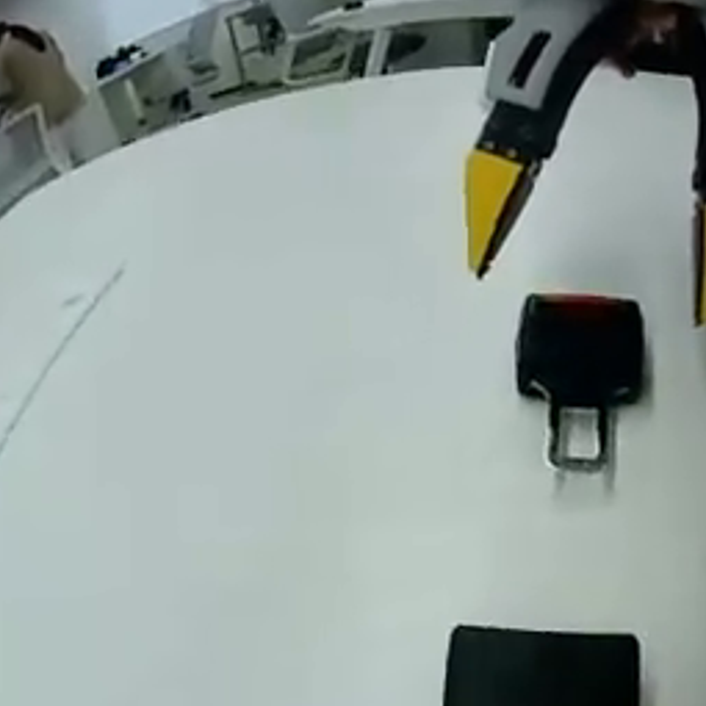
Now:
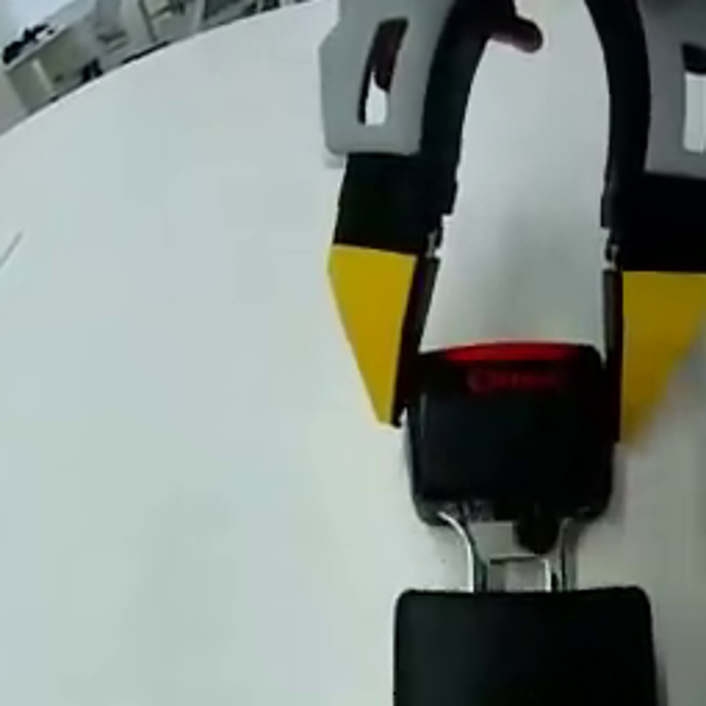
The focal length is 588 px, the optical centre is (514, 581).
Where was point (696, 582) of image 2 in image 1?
[698, 649]
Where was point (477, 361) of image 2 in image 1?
moved
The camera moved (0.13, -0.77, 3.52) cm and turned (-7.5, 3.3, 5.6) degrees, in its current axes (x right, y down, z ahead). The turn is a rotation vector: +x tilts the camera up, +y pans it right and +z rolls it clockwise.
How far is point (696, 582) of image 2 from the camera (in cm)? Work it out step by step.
In image 1: (698, 649)
Lens distortion: too large to triangulate
Estimated depth ≈ 14.7 cm
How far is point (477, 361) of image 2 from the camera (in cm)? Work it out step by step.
In image 1: it moved, so can't triangulate
Estimated depth ≈ 14.0 cm
